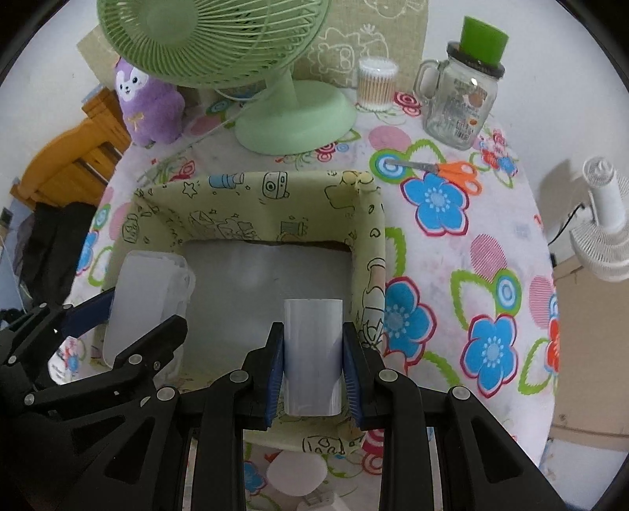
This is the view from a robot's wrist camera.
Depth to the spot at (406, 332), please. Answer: It's about 199 millimeters away.
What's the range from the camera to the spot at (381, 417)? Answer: Looks like 61 millimeters.
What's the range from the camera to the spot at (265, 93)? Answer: The depth is 248 millimeters.
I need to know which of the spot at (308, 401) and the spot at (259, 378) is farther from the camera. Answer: My answer is the spot at (308, 401).
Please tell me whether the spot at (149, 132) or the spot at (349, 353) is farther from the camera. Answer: That's the spot at (149, 132).
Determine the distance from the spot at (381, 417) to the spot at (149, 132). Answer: My estimate is 459 millimeters.
